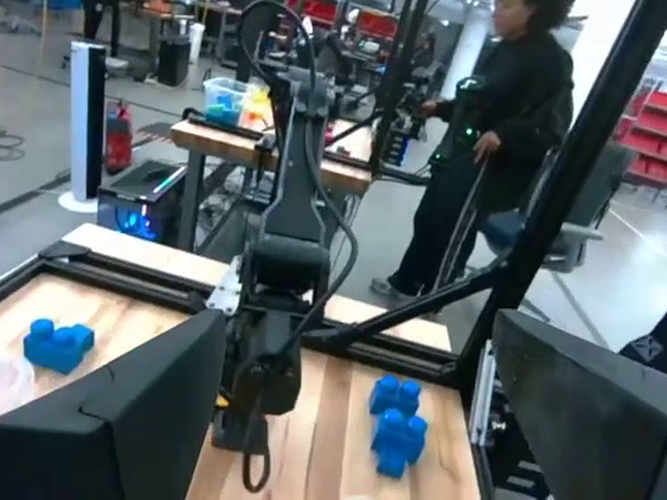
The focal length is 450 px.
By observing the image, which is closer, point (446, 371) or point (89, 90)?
point (446, 371)

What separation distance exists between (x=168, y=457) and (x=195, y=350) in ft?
0.062

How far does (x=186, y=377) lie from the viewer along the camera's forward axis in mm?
81

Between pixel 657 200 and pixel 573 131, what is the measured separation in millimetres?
5562

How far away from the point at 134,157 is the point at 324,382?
3148 millimetres

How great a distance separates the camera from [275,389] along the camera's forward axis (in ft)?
1.248

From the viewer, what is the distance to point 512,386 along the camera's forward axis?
0.098 m

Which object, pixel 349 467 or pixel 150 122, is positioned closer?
pixel 349 467

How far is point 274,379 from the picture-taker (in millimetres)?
376

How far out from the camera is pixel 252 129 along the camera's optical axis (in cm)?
189.1

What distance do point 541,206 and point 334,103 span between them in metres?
0.301

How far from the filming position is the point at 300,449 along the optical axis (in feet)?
1.877

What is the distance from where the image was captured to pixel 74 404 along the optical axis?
0.060 meters

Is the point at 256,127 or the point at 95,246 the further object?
the point at 256,127

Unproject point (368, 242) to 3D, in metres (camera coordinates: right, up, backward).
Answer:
(0.251, 0.054, -3.228)

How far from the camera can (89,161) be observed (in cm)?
266.6

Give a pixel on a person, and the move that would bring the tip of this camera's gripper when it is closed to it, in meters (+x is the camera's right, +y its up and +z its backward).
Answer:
(500, 127), offset (0.644, 0.499, -1.658)

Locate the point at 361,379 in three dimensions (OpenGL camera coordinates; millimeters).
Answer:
(45, -208, -720)
